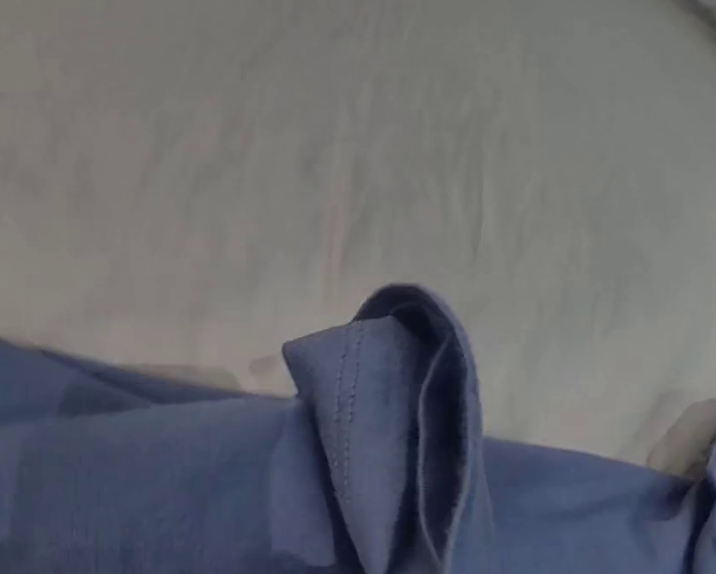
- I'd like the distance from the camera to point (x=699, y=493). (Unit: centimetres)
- 16.2 cm
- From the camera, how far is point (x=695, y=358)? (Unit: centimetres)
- 23.0 cm
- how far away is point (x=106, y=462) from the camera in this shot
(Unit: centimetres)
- 11.6 cm
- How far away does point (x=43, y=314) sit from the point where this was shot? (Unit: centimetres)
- 13.7 cm
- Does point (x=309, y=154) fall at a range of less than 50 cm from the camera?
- yes
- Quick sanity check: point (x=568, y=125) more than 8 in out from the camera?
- yes
